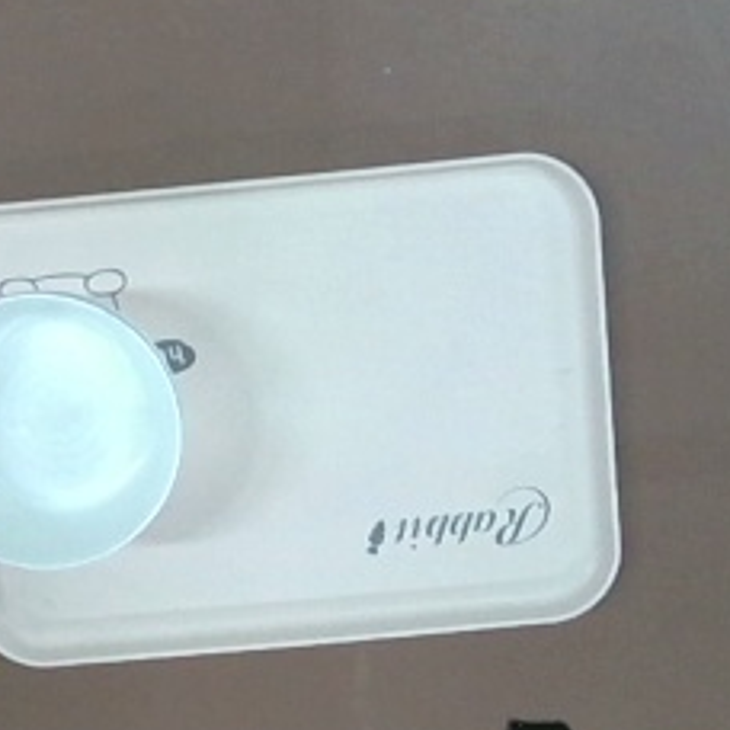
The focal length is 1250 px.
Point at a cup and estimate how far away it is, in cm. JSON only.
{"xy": [43, 417], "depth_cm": 56.5}
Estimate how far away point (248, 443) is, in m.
0.580
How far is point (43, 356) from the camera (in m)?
0.560
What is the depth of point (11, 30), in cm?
56.2
